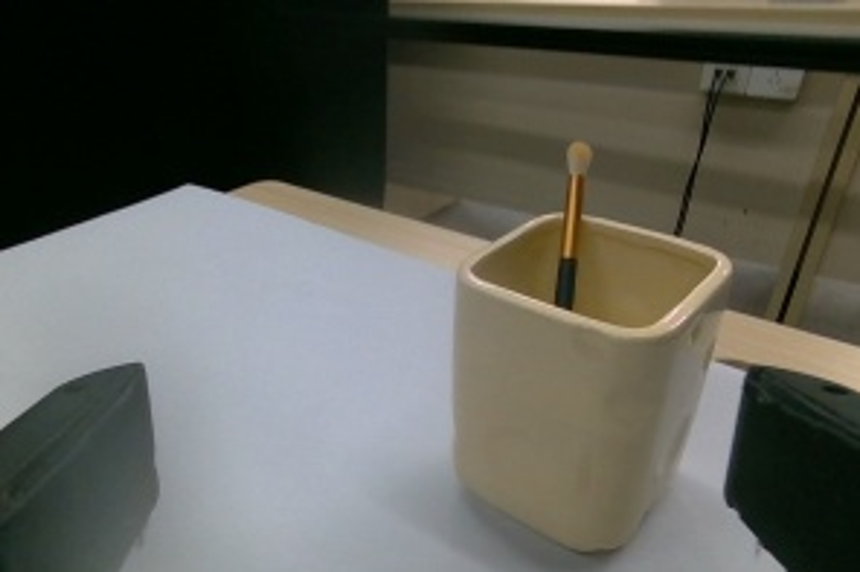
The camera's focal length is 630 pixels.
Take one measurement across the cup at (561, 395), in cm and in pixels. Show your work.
Physical span ≈ 13.0 cm
Edge pixels: (526, 524), (610, 222)
Span in the image = sqrt((610 - 526)^2 + (524 - 222)^2) = 313 px
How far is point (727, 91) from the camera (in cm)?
122.6
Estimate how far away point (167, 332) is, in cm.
41.9
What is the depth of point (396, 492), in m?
0.29
